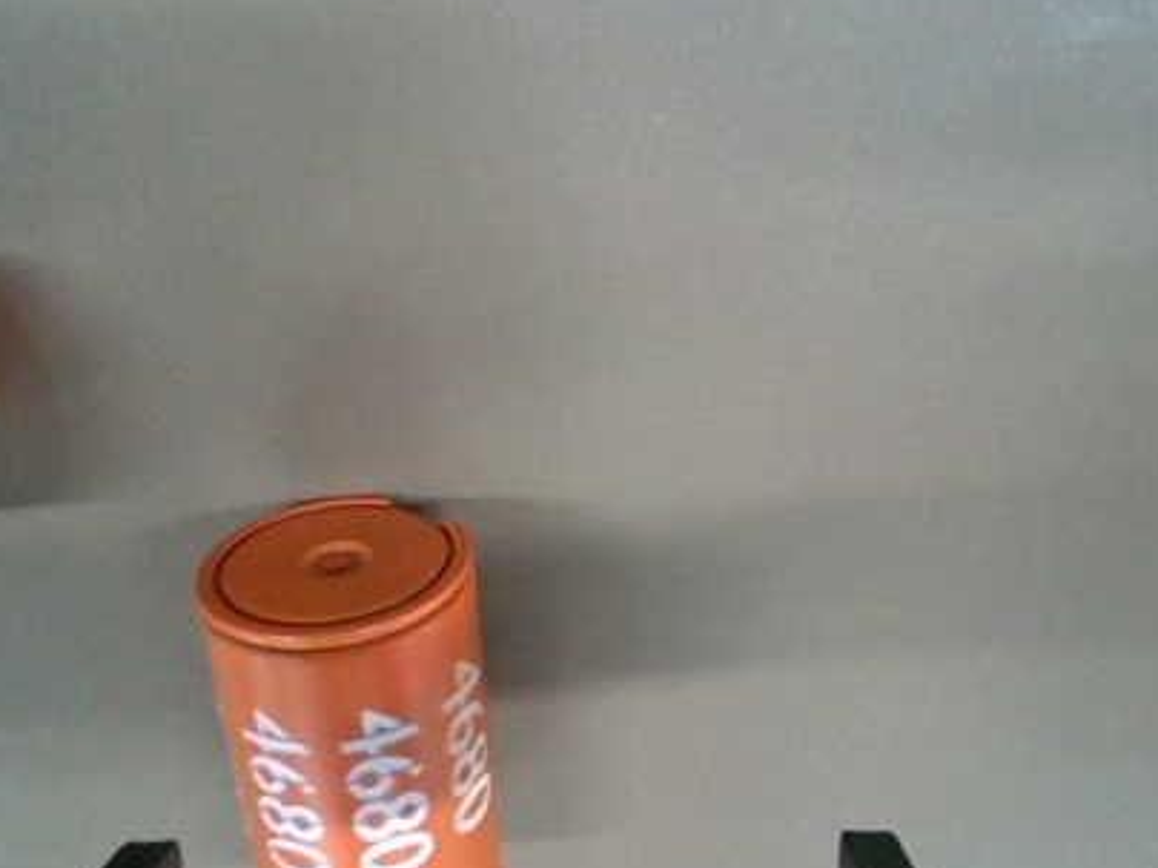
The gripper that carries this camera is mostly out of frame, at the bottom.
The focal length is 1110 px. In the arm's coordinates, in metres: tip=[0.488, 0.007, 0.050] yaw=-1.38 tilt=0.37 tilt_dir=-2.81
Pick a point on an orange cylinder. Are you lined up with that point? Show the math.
Orange cylinder: pixel (353, 749)
Where the gripper would land: (516, 625)
Offset right in the image ≈ -0.025 m
Offset up in the image ≈ 0.008 m (measured parallel to the ground, though from here the point appears below the landing spot)
Image right, in the arm's axes = (cos(yaw), sin(yaw)) = (cos(-1.38), sin(-1.38)) = (0.190, -0.982)
Image up, in the arm's axes = (-sin(yaw), cos(yaw)) = (0.982, 0.190)
Move = offset right · image right + offset up · image up = -0.025 · (0.190, -0.982) + 0.008 · (0.982, 0.190) = (0.003, 0.026) m
Goal = tip + move = (0.488, 0.007) + (0.003, 0.026) = (0.491, 0.033) m
Length of the move = √(0.003² + 0.026²) = 0.026 m
Lined up (within 0.02 m)? 0.026 ≥ 0.02, so no
